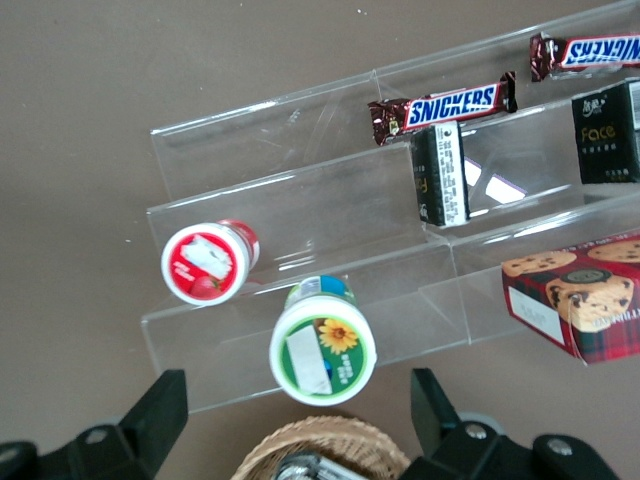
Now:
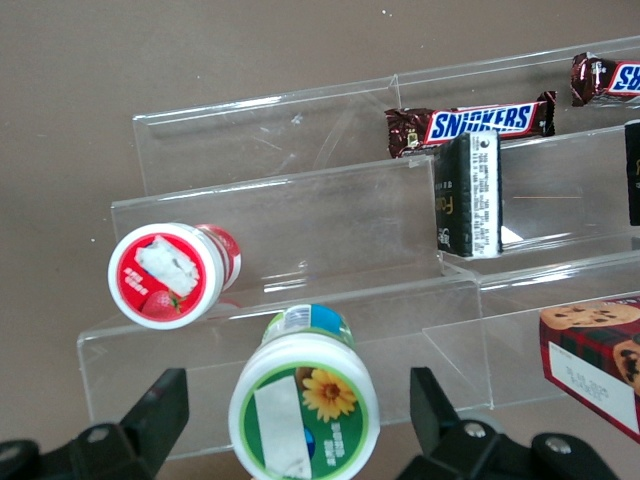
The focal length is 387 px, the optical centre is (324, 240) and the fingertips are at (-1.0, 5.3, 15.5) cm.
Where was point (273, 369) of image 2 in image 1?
[297, 322]
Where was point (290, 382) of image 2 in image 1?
[310, 329]
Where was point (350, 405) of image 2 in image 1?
[353, 341]
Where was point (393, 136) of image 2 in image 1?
[376, 125]
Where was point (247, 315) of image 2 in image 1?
[269, 289]
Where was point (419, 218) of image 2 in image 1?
[403, 196]
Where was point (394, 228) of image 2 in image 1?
[383, 206]
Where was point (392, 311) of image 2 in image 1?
[384, 275]
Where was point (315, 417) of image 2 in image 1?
[330, 351]
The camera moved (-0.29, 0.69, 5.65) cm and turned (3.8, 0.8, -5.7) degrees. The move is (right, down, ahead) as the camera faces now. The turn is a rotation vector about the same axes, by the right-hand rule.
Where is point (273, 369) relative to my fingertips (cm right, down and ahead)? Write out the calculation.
Same point in image 1: (297, 322)
Lens distortion: small
With the camera's turn undone = (297, 322) rotated by (-3.8, -0.8, 5.7) degrees = (282, 346)
Parallax in y = 346 - 369 = -23 px
Pixels from centre = 346 - 240 = 106 px
Depth = (focal length * move down - pixels from centre * move ahead) / parallax = (387 * 0.69 - 106 * 5.65) / (-23) = (267.03 - 598.9) / (-23) = -331.87 / (-23) = 14.4 cm
Right of the camera = (x - centre x) * depth / focal length = (273 - 324) * 14.4 / 387 = -1.9 cm
Down from the camera = (y - centre y) * depth / focal length = (369 - 240) * 14.4 / 387 = 4.8 cm
From the fingertips = (right, down, depth) - fingertips = (-1.9, 4.8, 14.4) - (-1.0, 5.3, 15.5) = (-0.9, -0.5, -1.1) cm
Is that point where the fingertips would close? yes
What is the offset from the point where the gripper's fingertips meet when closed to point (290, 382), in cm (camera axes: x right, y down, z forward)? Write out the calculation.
Same point in image 1: (310, 329)
Lens distortion: small
With the camera's turn undone = (310, 329) rotated by (-3.8, -0.8, 5.7) degrees = (294, 354)
Parallax in y = 354 - 382 = -28 px
Pixels from centre = 354 - 240 = 114 px
Depth = (focal length * move down - pixels from centre * move ahead) / parallax = (387 * 0.69 - 114 * 5.65) / (-28) = (267.03 - 644.1) / (-28) = -377.07 / (-28) = 13.5 cm
Right of the camera = (x - centre x) * depth / focal length = (290 - 324) * 13.5 / 387 = -1.2 cm
Down from the camera = (y - centre y) * depth / focal length = (382 - 240) * 13.5 / 387 = 5.0 cm
From the fingertips = (right, down, depth) - fingertips = (-1.2, 5.0, 13.5) - (-1.0, 5.3, 15.5) = (-0.2, -0.3, -2.0) cm
Is that point where the fingertips would close? yes
